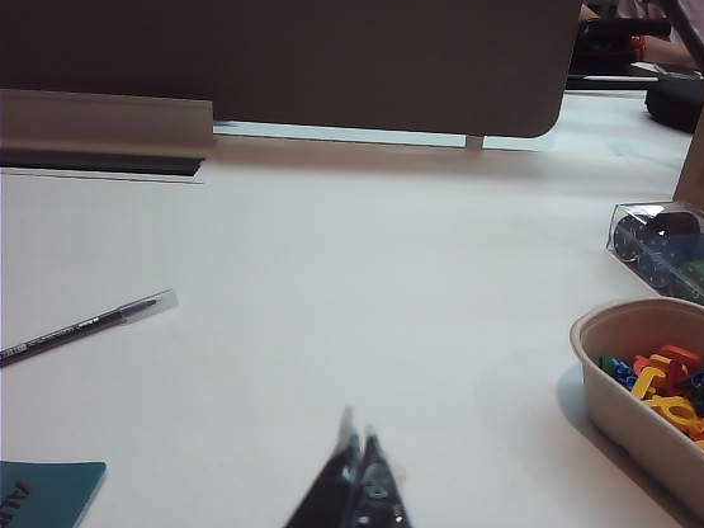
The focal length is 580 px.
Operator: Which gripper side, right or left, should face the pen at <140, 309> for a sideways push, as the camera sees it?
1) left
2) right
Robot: 1
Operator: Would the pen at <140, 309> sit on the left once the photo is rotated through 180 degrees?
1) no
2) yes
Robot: 1
